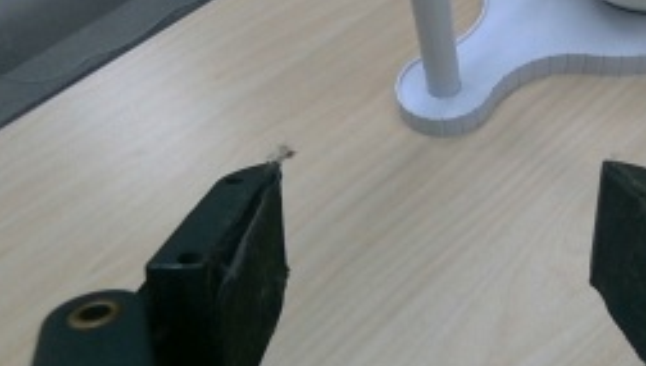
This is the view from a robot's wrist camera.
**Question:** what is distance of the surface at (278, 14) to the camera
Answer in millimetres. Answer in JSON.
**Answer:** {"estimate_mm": 431}

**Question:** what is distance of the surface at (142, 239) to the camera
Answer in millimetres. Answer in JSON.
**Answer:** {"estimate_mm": 337}

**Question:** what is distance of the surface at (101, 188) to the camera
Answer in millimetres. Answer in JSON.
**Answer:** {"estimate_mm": 370}

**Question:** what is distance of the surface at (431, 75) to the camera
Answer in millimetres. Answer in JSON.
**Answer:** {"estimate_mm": 312}

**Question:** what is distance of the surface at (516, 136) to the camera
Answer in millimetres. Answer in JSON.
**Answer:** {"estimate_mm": 307}

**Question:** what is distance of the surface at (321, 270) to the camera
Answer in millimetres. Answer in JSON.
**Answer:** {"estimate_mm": 293}

